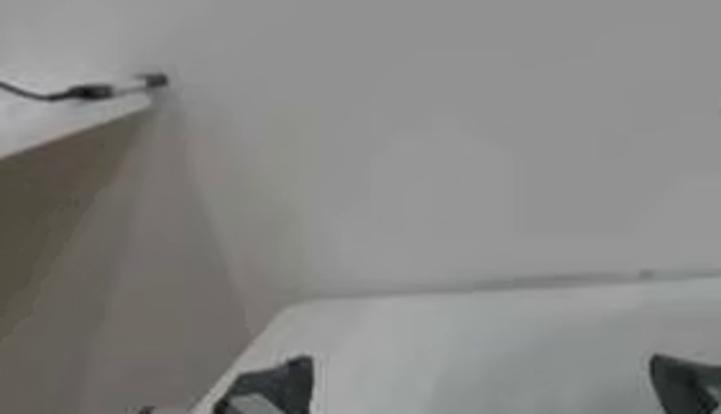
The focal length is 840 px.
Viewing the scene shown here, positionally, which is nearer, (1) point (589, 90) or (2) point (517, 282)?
(1) point (589, 90)

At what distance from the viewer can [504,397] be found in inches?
21.58

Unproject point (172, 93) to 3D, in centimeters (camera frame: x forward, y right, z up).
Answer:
(75.8, -16.4, 10.1)

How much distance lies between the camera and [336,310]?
736 millimetres

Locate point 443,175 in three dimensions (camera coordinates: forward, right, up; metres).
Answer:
(0.711, 0.072, 0.027)

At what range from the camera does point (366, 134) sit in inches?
28.32

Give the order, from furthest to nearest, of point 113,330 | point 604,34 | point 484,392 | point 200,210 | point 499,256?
point 113,330 → point 200,210 → point 499,256 → point 604,34 → point 484,392

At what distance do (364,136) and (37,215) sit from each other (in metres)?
0.335

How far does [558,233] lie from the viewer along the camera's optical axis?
27.50 inches

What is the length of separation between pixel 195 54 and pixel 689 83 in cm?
41.5

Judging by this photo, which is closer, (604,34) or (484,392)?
(484,392)

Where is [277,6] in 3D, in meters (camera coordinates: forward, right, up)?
(0.710, -0.068, 0.169)

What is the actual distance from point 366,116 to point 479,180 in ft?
0.360

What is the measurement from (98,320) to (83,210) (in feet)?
0.363

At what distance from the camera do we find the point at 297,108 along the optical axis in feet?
2.396

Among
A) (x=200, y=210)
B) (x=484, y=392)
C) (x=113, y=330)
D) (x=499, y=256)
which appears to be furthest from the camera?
(x=113, y=330)

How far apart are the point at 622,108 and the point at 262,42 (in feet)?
1.006

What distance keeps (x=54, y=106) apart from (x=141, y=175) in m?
0.129

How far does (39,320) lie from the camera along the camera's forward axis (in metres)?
0.863

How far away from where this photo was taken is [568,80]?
0.659 metres

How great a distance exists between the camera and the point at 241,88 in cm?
73.9

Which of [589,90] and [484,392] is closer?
[484,392]

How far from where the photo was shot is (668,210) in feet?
2.189
